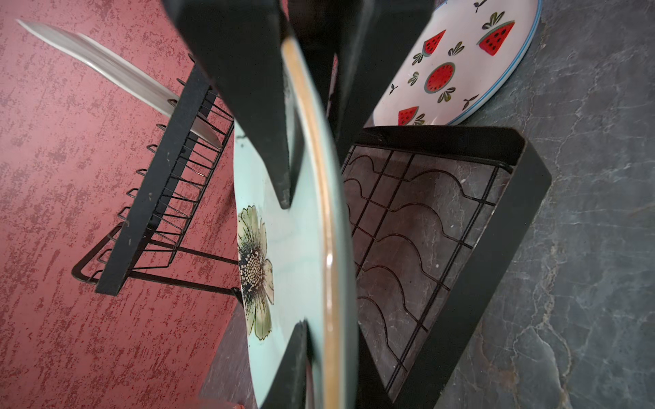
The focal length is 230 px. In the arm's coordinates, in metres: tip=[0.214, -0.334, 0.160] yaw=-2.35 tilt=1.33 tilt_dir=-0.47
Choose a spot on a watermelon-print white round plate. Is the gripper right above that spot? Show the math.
Watermelon-print white round plate: at (469, 48)
Going straight down, the gripper lands at: (484, 367)
Offset right in the picture ≈ 0.118 m, after correcting for the viewing angle (in raw pixels, the point is left of the landing spot)
Offset up in the picture ≈ 0.281 m
Picture right, in the arm's axes = (cos(yaw), sin(yaw)) = (cos(-2.35), sin(-2.35)) = (-0.703, -0.711)
Picture up, in the arm's axes = (-sin(yaw), cos(yaw)) = (0.711, -0.703)
Move = offset right * picture right + offset up * picture up = 0.118 * (-0.703, -0.711) + 0.281 * (0.711, -0.703) = (0.117, -0.281) m
Target = tip + move = (0.214, -0.334) + (0.117, -0.281) = (0.331, -0.615) m
Distance to move = sqrt(0.117^2 + (-0.281)^2) = 0.304 m
Lined up (within 0.02 m)? 0.304 >= 0.02, so no
